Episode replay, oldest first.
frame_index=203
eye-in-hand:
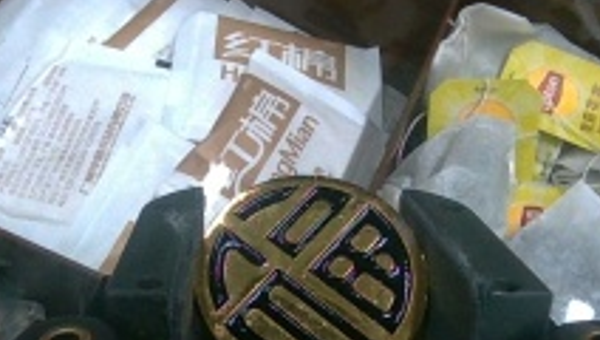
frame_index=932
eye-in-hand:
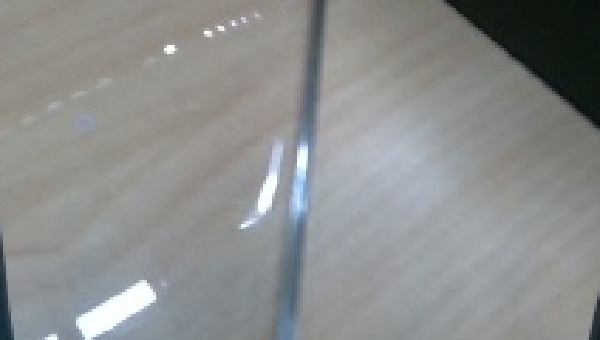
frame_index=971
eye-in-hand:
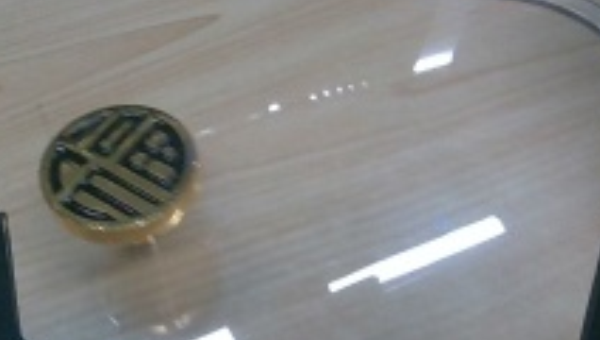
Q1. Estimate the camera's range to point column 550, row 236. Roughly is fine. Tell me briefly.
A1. Measured from the camera, point column 550, row 236 is 16cm away.

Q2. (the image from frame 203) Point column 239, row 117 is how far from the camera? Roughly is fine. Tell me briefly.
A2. Measured from the camera, point column 239, row 117 is 17cm away.

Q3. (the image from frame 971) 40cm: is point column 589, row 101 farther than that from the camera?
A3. no

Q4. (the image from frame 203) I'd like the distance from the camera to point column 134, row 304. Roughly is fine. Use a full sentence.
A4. Along the camera's viewing axis, point column 134, row 304 is 7cm out.

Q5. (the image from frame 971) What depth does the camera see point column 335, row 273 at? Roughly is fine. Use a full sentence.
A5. In camera coordinates, point column 335, row 273 has a depth of 15cm.

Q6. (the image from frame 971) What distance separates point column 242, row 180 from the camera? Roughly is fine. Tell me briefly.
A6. Point column 242, row 180 appears at a camera distance of 17cm.

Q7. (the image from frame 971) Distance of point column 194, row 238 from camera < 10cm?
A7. no

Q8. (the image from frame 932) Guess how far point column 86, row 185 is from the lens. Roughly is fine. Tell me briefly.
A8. Point column 86, row 185 is at a depth of 15cm.

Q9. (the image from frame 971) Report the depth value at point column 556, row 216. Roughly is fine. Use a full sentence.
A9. Relative to the camera, point column 556, row 216 sits at a depth of 16cm.

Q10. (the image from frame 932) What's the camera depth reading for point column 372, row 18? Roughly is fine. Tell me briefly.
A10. The depth at point column 372, row 18 is 19cm.

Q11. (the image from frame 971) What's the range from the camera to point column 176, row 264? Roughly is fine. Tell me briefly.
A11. The camera is separated from point column 176, row 264 by 15cm.

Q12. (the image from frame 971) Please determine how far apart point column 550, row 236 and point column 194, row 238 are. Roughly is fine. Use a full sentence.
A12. As the crow flies, point column 550, row 236 to point column 194, row 238 is 9cm.

